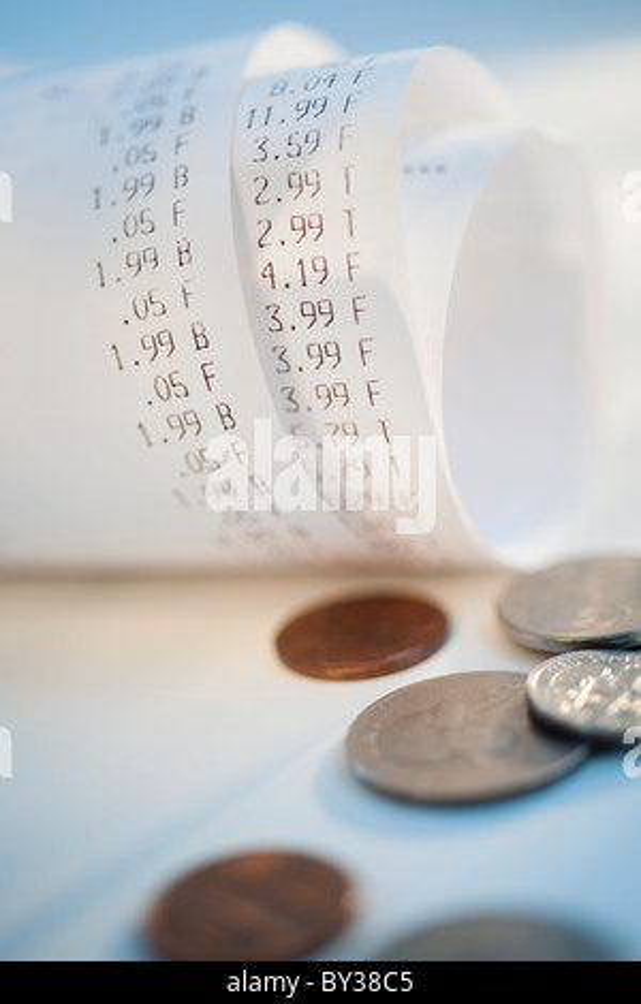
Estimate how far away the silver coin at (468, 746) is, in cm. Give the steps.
Endpoints: (368, 787), (584, 744)
Physical size ~ 2.2 cm
Size in pixels = sqrt((584 - 368)**2 + (787 - 744)**2) = 220 px
Focal length ~ 1270 px
Depth = focal length * physical size / size in pixels = 1270 * 2.2 / 220 = 12.7 cm
